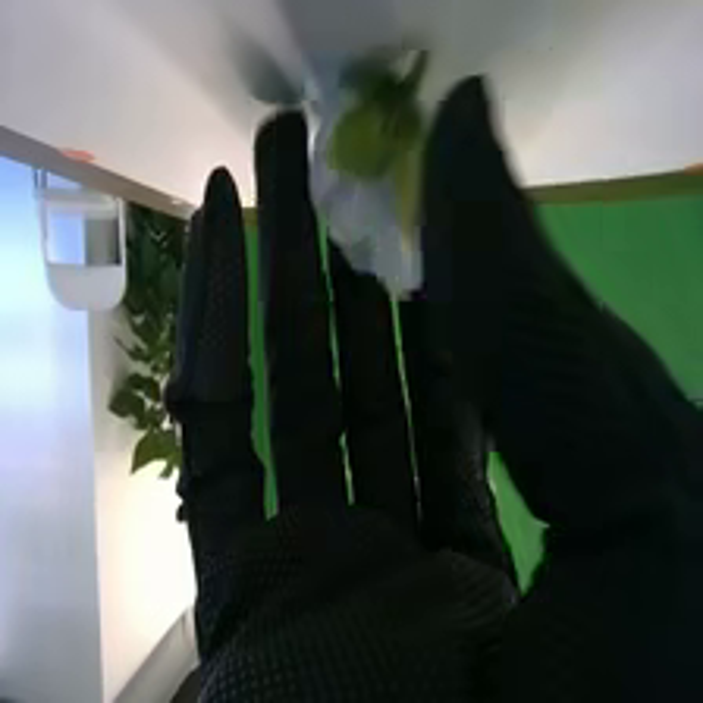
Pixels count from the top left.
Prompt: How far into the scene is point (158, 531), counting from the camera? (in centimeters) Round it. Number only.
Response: 278

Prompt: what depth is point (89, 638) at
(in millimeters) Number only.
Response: 2354

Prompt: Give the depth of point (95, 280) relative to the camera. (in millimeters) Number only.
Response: 2123

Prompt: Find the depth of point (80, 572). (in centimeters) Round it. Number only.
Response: 233

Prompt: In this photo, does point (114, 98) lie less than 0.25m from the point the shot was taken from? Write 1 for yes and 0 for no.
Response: 1

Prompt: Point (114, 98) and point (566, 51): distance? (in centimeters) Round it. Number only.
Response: 14

